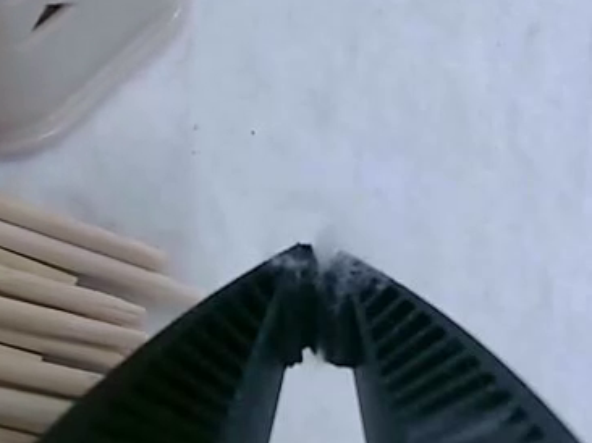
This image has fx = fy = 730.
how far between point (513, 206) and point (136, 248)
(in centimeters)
approx. 10.2 centimeters
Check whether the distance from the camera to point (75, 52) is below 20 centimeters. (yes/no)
yes
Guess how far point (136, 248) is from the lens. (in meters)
approx. 0.180 meters
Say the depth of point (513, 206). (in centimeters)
approx. 20.2 centimeters
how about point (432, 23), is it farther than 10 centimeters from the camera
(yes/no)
yes
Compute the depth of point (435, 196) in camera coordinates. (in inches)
approx. 7.8 inches
